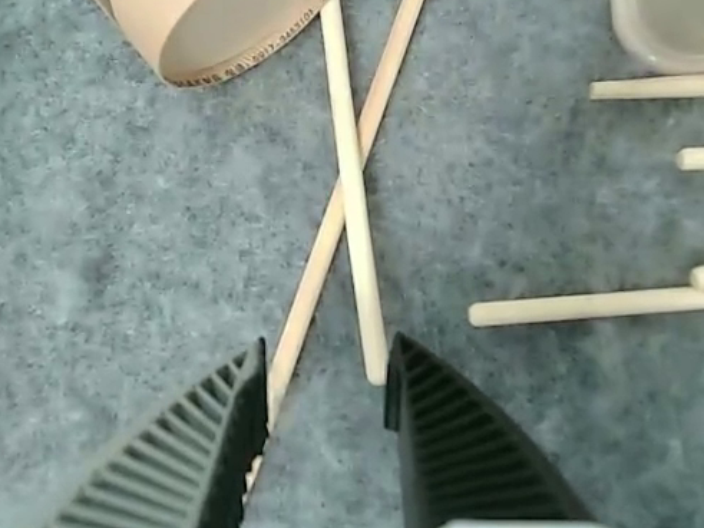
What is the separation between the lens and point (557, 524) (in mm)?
80

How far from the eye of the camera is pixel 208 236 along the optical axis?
17.0cm

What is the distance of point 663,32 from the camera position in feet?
0.551

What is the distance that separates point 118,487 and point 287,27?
0.403 ft

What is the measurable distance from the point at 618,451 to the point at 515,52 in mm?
104

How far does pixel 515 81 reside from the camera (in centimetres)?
17.1

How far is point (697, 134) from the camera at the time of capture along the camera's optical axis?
6.57 inches

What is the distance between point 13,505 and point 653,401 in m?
0.163

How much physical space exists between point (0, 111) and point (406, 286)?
0.121 meters

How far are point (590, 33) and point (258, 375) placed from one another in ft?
0.412

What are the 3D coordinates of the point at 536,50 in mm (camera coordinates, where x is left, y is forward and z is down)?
(-49, 172, -56)

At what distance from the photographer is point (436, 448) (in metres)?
0.096

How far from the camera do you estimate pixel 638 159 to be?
16.7 cm

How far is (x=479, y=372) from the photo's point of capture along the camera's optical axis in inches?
6.45

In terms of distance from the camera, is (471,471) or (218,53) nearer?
(471,471)

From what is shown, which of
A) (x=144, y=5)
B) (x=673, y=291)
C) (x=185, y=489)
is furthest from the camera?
(x=673, y=291)

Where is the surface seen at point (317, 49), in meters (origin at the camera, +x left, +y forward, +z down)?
(0.009, 0.174, -0.058)

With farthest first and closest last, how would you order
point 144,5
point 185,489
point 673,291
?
point 673,291 > point 144,5 > point 185,489

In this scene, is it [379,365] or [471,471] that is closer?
[471,471]

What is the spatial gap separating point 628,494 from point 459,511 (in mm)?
96

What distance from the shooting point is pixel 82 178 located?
0.173 metres

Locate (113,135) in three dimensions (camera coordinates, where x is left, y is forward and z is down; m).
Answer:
(0.065, 0.174, -0.035)
